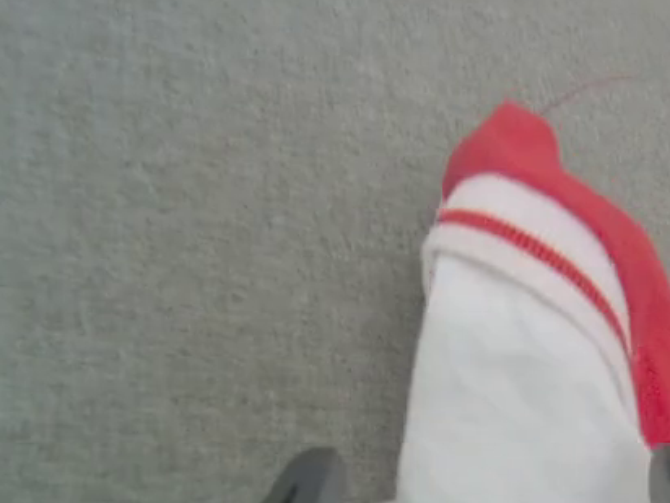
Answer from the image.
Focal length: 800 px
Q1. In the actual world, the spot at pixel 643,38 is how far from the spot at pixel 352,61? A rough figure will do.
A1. 13 centimetres

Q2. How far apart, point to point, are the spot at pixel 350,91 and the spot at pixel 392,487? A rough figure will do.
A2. 9 centimetres

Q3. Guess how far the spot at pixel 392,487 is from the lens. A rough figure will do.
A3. 15 centimetres

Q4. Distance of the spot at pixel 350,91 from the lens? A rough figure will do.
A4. 20 centimetres

